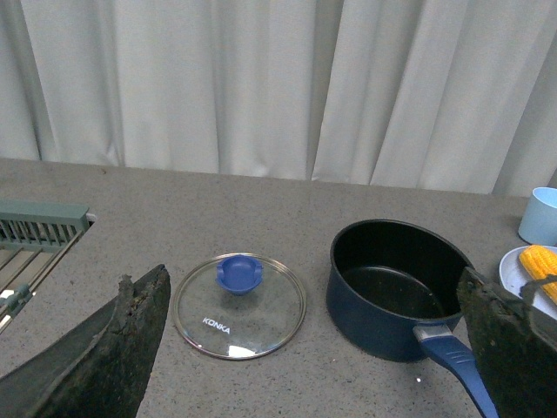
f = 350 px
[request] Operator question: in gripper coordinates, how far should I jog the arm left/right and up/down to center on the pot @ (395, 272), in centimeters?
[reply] It's 16 centimeters to the right and 26 centimeters down.
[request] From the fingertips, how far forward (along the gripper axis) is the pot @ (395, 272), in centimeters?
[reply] Around 31 centimeters to go.
